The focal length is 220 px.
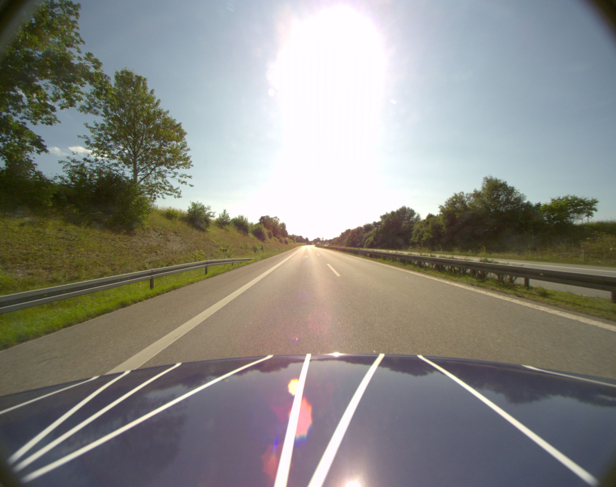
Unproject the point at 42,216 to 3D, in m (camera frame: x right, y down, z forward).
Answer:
(-13.28, -1.45, 10.76)

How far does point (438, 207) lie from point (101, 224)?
145ft

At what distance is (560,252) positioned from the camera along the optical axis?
19845 millimetres

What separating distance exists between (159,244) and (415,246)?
4557cm

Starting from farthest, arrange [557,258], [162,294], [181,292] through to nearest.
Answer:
[557,258] → [181,292] → [162,294]

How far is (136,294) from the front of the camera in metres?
8.05

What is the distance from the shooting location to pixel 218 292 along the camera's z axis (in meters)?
7.62

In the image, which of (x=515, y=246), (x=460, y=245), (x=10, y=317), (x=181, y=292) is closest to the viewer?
(x=10, y=317)

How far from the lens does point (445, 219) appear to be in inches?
1458

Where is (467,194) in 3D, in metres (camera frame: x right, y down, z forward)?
(25.68, -8.28, 35.06)

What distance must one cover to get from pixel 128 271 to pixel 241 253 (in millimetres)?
18006

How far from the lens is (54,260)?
28.2ft

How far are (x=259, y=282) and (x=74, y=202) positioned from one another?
13701 millimetres

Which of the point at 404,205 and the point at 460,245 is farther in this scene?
the point at 404,205

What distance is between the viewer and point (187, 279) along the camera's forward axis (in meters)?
11.8

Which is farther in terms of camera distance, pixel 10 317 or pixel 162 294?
pixel 162 294

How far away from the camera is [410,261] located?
41.4 feet

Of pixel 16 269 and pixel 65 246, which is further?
pixel 65 246

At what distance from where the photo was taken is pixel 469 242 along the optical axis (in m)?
33.7

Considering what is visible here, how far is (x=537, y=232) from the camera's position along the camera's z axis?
999 inches

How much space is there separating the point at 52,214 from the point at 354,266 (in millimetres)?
17399

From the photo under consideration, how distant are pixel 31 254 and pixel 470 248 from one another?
40635 mm

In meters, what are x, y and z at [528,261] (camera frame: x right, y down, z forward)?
(19.23, 1.34, 19.00)
